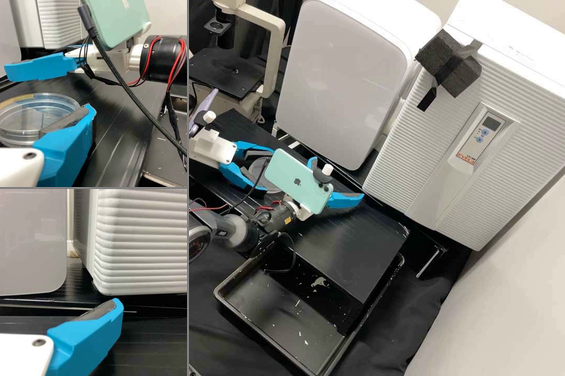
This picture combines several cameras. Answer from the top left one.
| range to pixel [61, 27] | 0.41 m |
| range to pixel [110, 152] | 0.17 m |
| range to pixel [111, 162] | 0.16 m |
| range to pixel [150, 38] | 0.21 m |
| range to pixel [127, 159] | 0.17 m |
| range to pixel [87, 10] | 0.14 m |
